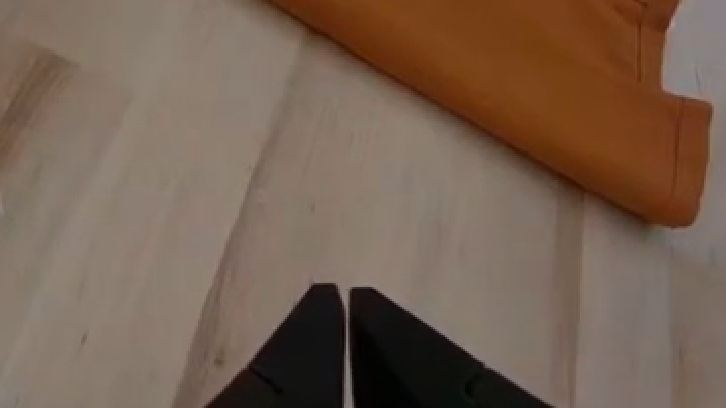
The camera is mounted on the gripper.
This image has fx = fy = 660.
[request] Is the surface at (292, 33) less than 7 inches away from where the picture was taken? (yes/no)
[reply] no
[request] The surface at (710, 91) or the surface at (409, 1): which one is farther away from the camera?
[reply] the surface at (710, 91)
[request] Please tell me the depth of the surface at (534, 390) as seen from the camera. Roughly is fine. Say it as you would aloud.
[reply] ten inches
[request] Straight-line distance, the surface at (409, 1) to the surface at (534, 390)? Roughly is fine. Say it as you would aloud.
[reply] six inches
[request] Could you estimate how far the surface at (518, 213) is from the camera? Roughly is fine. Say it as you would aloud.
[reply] eleven inches
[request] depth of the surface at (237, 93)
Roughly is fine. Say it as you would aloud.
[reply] nine inches
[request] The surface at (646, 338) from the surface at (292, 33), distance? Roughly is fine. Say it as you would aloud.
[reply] seven inches
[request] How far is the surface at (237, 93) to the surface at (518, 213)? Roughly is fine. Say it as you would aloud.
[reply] five inches
